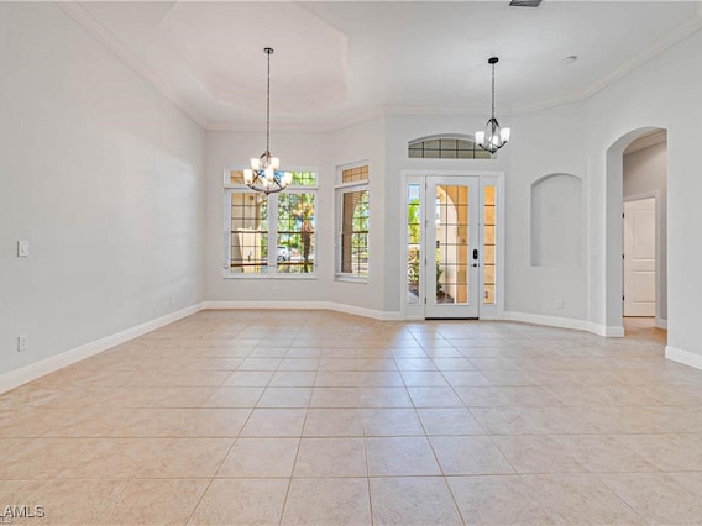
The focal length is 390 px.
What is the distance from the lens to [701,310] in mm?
3806

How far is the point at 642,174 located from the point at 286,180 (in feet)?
19.0

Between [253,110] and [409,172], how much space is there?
9.30 feet

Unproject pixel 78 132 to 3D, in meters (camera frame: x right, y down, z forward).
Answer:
(-2.71, -1.30, 3.87)

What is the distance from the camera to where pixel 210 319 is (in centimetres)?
631

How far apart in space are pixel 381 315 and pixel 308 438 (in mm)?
4103

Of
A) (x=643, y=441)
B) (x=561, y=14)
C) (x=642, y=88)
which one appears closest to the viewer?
(x=643, y=441)

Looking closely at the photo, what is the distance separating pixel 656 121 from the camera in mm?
4345

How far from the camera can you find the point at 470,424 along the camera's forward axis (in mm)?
2525

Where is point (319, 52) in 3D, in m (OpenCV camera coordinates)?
(-0.40, -2.67, 4.90)

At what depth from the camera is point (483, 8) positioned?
3730mm

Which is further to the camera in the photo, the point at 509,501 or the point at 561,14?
the point at 561,14

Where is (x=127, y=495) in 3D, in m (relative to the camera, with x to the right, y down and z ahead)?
(-1.02, 1.07, 1.78)

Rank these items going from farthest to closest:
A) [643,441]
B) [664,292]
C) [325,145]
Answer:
[325,145] > [664,292] > [643,441]

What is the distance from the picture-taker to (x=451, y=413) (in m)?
2.69

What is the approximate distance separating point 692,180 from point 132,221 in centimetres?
626

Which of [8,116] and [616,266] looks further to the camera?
[616,266]

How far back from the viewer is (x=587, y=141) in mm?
5509

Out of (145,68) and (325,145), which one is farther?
(325,145)

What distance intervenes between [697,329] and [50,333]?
20.3 ft

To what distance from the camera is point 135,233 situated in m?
4.91

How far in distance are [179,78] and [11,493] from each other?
201 inches

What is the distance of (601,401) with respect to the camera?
2.90 m
